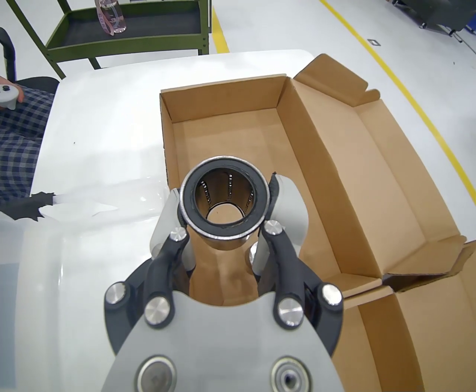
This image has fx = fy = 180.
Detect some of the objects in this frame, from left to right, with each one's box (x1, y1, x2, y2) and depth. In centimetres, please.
1. green utility cart: [6, 0, 209, 78]; 75.5 cm
2. clear plastic bottle: [99, 0, 126, 33]; 66.8 cm
3. brown cardboard box: [161, 55, 465, 305]; 21.5 cm

